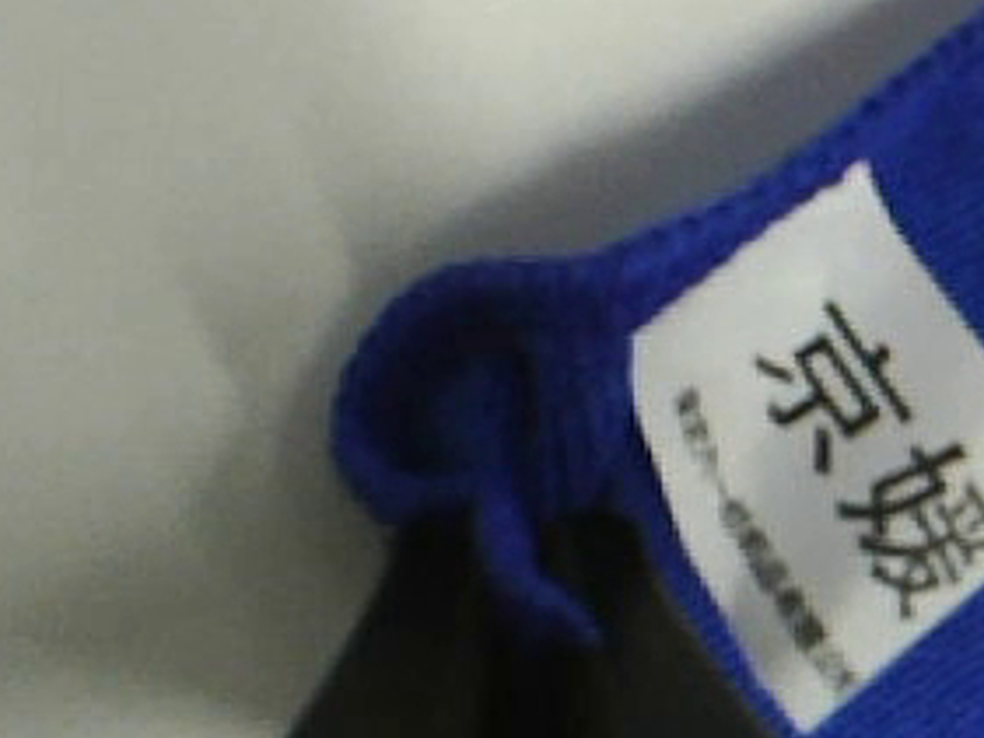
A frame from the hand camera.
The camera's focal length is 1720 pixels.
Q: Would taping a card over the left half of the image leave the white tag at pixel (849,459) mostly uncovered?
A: yes
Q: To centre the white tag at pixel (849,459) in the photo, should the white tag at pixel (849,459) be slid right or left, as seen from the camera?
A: left
